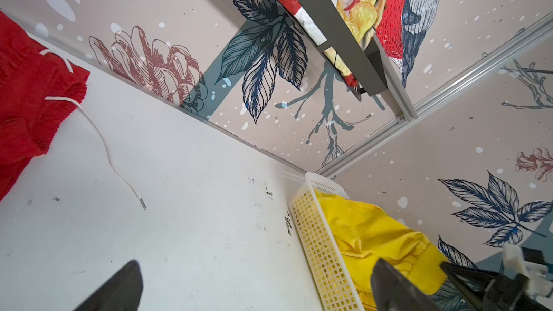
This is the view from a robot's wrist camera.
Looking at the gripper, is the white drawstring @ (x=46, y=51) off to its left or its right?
Confirmed: left.
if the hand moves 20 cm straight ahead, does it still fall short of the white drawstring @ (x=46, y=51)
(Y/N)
Y
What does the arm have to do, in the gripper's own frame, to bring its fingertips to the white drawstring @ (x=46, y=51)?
The gripper should go 30.3 cm to the left, 3.9 cm up and 30.0 cm forward.
